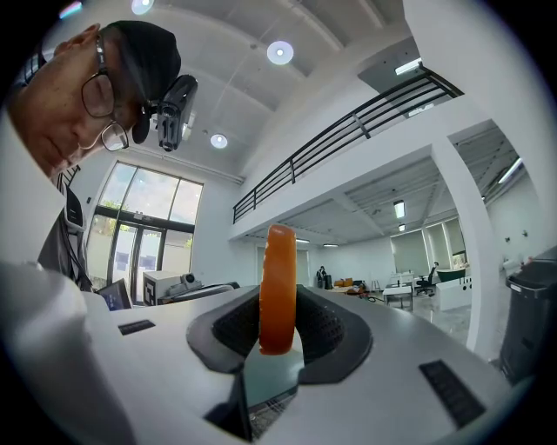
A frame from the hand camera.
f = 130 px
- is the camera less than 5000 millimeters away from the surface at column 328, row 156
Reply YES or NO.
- YES
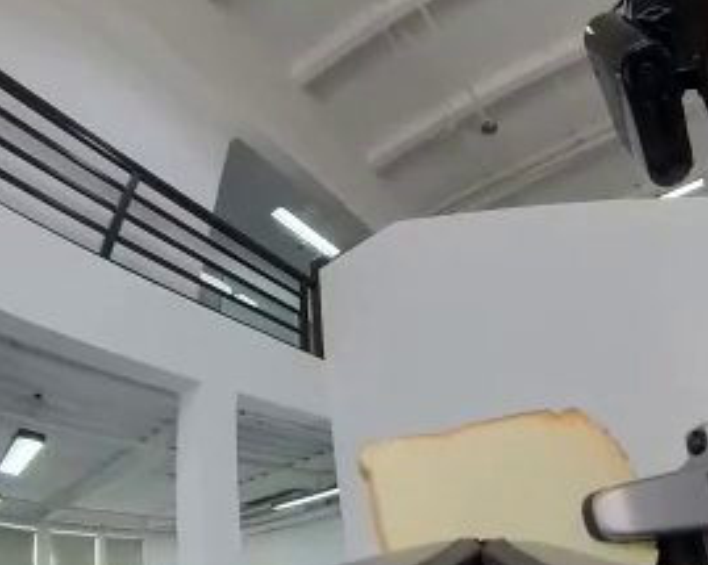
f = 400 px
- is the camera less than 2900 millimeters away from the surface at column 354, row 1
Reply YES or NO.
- NO
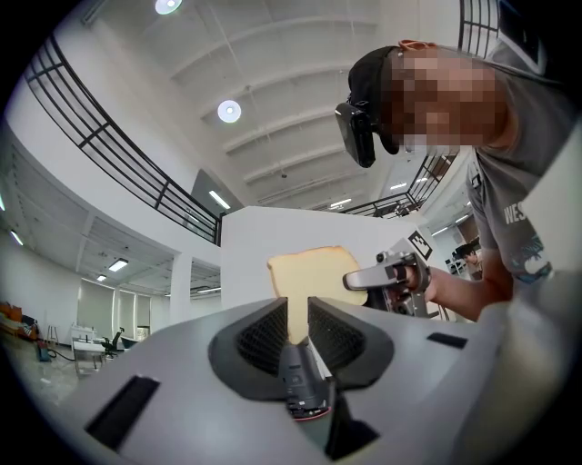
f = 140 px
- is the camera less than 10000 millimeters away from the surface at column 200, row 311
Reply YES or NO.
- YES
